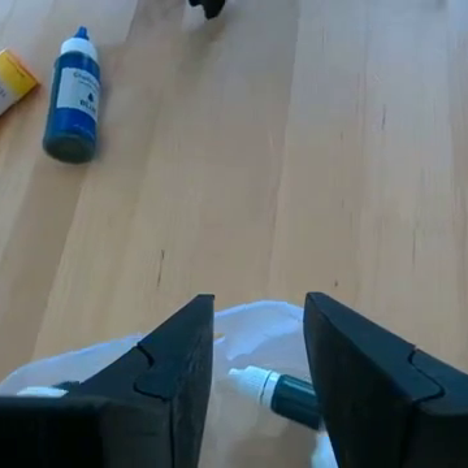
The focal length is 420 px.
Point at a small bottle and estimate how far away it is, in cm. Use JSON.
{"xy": [69, 141], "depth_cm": 28.7}
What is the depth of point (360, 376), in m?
0.07
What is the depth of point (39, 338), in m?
0.26
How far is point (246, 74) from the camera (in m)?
0.30
